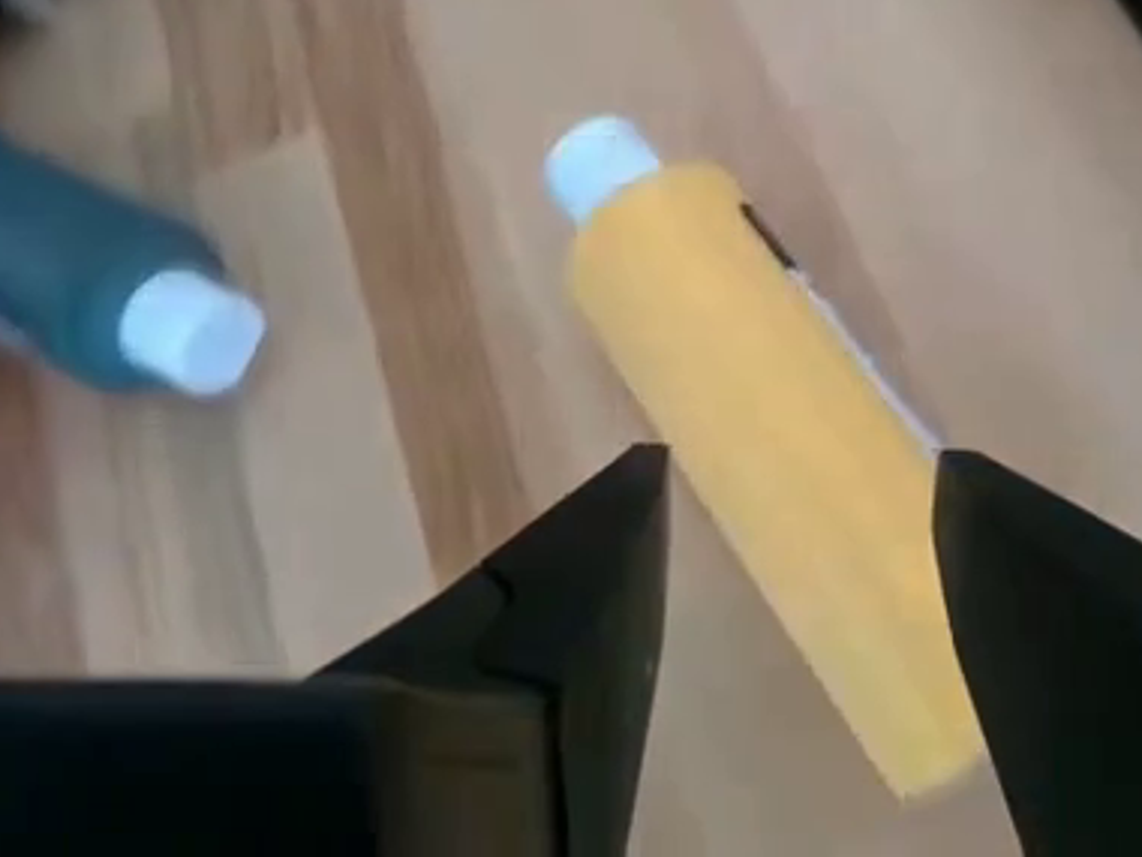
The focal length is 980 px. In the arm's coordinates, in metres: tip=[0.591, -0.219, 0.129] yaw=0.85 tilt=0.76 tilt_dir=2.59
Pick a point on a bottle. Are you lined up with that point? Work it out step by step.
Bottle: at (22, 251)
Spot straight below the gripper: (840, 583)
Offset right in the picture ~ -0.201 m
Offset up in the picture ~ 0.084 m
Picture right, in the arm's axes = (cos(yaw), sin(yaw)) = (cos(0.85), sin(0.85)) = (0.660, 0.751)
Picture up, in the arm's axes = (-sin(yaw), cos(yaw)) = (-0.751, 0.660)
Move = offset right * picture right + offset up * picture up = -0.201 * (0.660, 0.751) + 0.084 * (-0.751, 0.660) = (-0.196, -0.096) m
Goal = tip + move = (0.591, -0.219) + (-0.196, -0.096) = (0.395, -0.315) m
Distance to move = sqrt((-0.196)**2 + (-0.096)**2) = 0.218 m
Lined up (within 0.02 m)? 0.218 >= 0.02, so no
